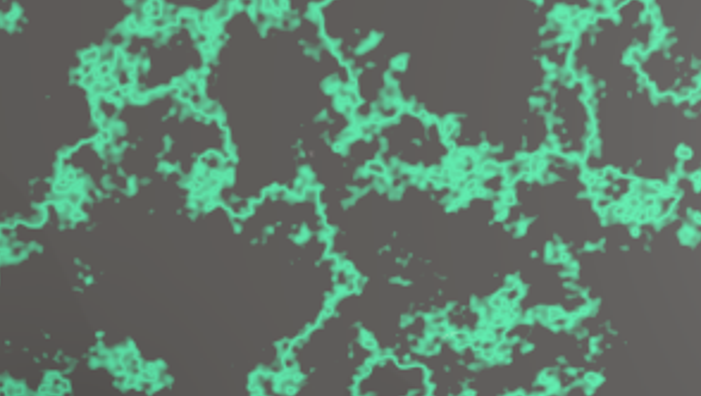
viewer distance to the point at x=65, y=75	245 millimeters
dist the point at x=227, y=370 to the point at x=368, y=99	60 millimeters
the point at x=380, y=225 to the point at x=65, y=75 dist	67 millimeters
estimated depth of the point at x=380, y=225	263 millimeters
